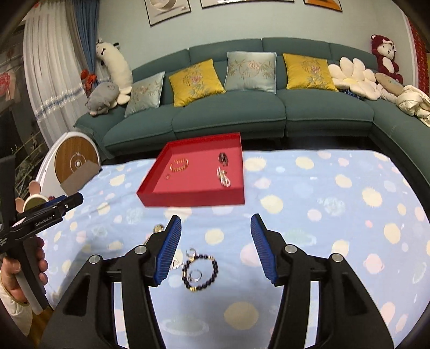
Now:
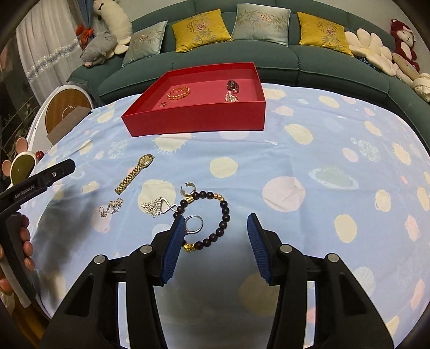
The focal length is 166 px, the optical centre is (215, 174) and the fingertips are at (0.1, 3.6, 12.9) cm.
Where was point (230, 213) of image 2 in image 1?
[218, 268]
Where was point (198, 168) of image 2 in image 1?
[197, 237]
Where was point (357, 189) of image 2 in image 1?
[314, 244]
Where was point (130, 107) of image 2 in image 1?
[141, 184]
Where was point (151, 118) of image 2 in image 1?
[160, 195]
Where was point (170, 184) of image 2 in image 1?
[178, 248]
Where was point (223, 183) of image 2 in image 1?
[214, 248]
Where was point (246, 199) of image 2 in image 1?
[229, 259]
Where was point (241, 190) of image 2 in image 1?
[226, 253]
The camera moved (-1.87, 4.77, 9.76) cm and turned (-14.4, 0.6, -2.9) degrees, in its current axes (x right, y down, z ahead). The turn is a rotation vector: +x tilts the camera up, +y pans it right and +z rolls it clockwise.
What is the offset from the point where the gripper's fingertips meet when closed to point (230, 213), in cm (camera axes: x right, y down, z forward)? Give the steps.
In image 1: (218, 268)
Lens distortion: significant, but it mostly cancels in the depth
Corrected for the turn = (218, 268) rotated by (14.4, -0.6, 2.9) degrees = (213, 219)
Shift in x = 213 - 230 = -17 px
Pixels from centre = 213 - 215 = -2 px
Depth = (focal length * move right - pixels from centre * move ahead) / shift = (166 * (-1.87) - (-2) * 9.76) / (-17) = (-310.42 - (-19.52)) / (-17) = -290.9 / (-17) = 17.1 cm
Right of the camera: about 1.6 cm
Down from the camera: about 4.2 cm
Offset = (right, down, depth) - fingertips = (1.6, 4.2, 17.1) - (0.1, 3.6, 12.9) = (1.5, 0.6, 4.2) cm
If I closed now, would that point be between the fingertips? no
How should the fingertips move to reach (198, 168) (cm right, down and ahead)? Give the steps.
In image 1: (197, 237)
Lens distortion: too large to triangulate
Depth by eye: about 21.2 cm
Right of the camera = (x - centre x) * depth / focal length = (198 - 215) * 21.2 / 166 = -2.2 cm
Down from the camera = (y - centre y) * depth / focal length = (168 - 174) * 21.2 / 166 = -0.8 cm
Offset = (right, down, depth) - fingertips = (-2.2, -0.8, 21.2) - (0.1, 3.6, 12.9) = (-2.3, -4.4, 8.3) cm
If I closed now, would that point be between the fingertips? no
